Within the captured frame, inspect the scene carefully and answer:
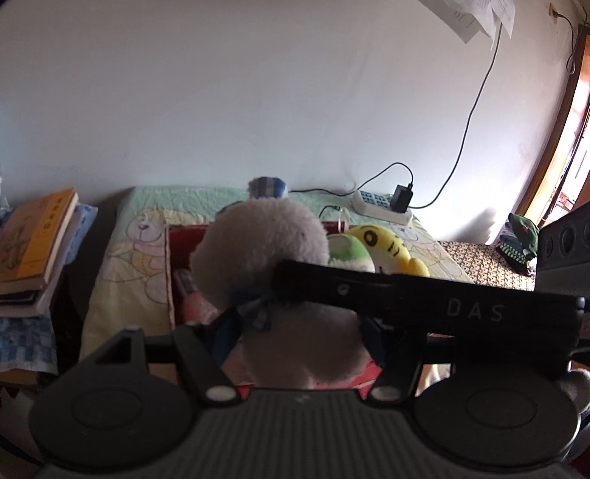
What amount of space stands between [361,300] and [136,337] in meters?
0.081

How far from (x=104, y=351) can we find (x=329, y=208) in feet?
2.213

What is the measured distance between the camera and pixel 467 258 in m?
0.974

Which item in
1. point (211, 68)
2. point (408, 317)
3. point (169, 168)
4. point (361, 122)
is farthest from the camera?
point (361, 122)

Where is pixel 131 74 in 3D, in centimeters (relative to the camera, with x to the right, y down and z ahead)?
(-35.0, -35.2, 44.7)

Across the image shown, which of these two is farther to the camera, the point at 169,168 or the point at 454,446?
the point at 169,168

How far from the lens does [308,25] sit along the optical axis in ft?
1.635

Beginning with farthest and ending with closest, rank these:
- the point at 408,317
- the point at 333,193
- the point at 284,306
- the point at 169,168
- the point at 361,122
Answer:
the point at 333,193 > the point at 361,122 > the point at 169,168 > the point at 284,306 > the point at 408,317

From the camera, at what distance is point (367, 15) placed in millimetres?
504

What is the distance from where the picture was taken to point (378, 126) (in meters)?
0.714

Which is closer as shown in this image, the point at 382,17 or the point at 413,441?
the point at 413,441

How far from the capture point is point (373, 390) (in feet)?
0.198

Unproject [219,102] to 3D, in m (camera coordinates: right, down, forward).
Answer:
(-0.170, -0.305, 0.559)

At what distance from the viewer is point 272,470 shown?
0.038 m

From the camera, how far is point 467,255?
3.262 feet

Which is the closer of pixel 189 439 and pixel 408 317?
pixel 189 439

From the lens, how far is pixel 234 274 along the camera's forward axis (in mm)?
111

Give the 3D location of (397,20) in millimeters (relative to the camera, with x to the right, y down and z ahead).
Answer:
(257, -565, 524)

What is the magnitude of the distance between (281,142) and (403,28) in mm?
462

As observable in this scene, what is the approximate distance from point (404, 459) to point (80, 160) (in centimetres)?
74.1

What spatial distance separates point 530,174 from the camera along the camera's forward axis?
1082mm

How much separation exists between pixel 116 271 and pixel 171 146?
1.092 feet

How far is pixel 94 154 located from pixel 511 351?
0.739m
